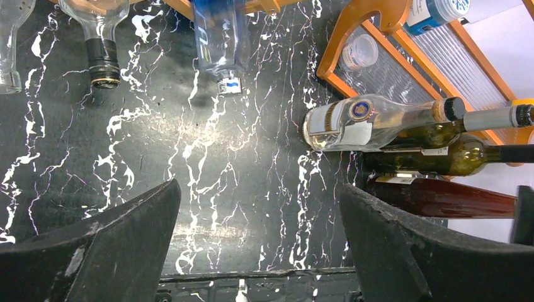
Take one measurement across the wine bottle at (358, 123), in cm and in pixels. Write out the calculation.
True size ≈ 21.6 cm
Edge pixels: (304, 123), (435, 123)
Size in the image = 435 - 304 = 131 px
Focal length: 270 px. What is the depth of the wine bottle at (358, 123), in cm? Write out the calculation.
Distance from the camera = focal length × true size / size in the image = 270 × 21.6 / 131 = 44.5 cm
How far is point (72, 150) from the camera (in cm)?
34.7
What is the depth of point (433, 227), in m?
0.085
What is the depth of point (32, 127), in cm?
32.8
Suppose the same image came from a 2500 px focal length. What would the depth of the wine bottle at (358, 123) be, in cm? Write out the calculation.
Distance from the camera = focal length × true size / size in the image = 2500 × 21.6 / 131 = 412.2 cm
